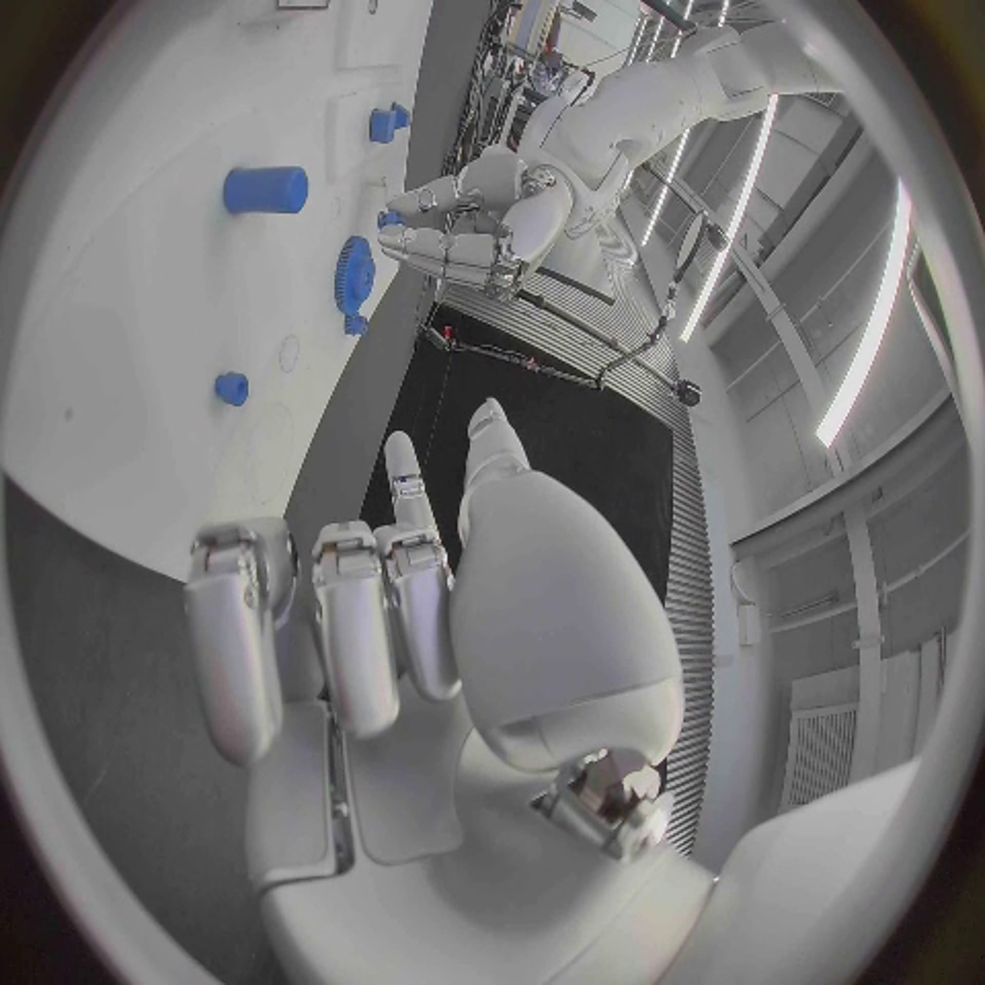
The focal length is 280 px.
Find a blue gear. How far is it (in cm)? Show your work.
Position in the image: (351, 273)
Endpoints: (355, 237), (355, 312)
Size in pixels = 312 − 237 = 75 px
True size ≈ 6.0 cm
Depth = focal length × true size ÷ size in pixels = 280 × 6.0 ÷ 75 = 22.4 cm
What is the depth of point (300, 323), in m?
0.173
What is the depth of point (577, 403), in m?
1.006
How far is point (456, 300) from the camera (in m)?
0.974
